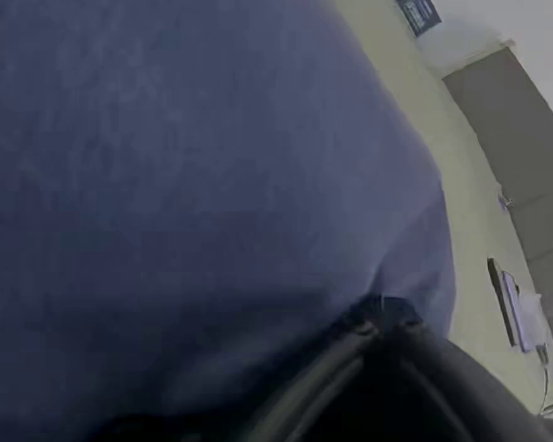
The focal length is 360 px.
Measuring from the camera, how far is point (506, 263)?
1.889 ft

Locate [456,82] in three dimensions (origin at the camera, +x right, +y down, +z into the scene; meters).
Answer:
(0.619, -0.479, 1.069)

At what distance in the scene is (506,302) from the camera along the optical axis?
0.476 meters

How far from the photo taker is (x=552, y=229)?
706mm

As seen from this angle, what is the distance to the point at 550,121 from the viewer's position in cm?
79.5

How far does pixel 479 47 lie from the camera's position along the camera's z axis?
109.1 cm

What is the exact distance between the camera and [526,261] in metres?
0.723

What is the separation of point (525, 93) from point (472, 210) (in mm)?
708

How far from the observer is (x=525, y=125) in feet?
2.773

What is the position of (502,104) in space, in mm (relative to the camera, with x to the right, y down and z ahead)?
(701, -354, 919)

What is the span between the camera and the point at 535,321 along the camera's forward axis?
1.860 feet

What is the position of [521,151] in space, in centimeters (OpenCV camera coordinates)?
(68.4, -18.1, 82.6)

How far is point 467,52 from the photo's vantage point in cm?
111.8
